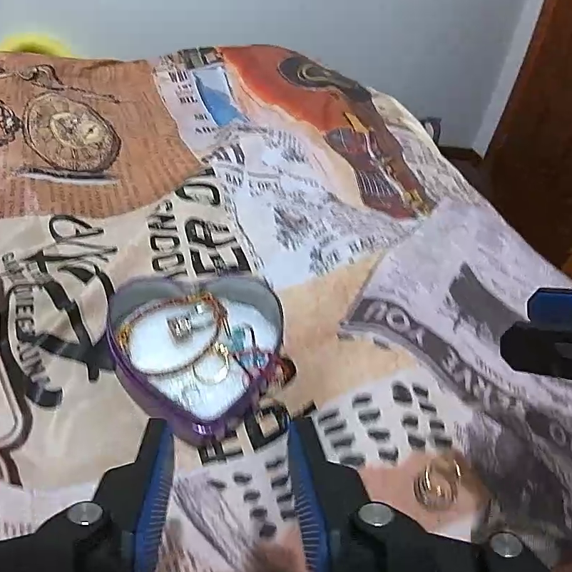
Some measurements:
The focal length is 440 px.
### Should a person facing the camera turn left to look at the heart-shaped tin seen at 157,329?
no

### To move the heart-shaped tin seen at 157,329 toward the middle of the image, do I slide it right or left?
right

